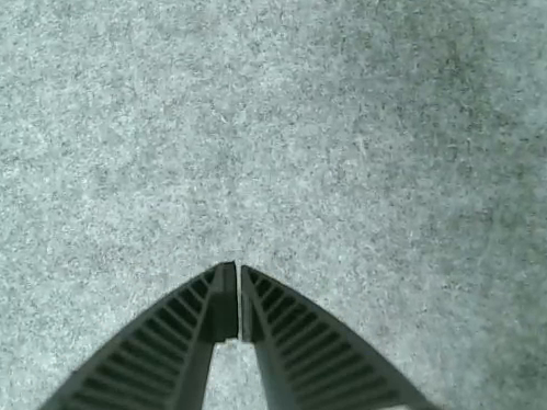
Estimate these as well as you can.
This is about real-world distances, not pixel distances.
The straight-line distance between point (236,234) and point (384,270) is 8.3 centimetres.
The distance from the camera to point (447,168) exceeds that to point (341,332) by 15.9 centimetres.
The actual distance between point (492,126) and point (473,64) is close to 3.4 centimetres.
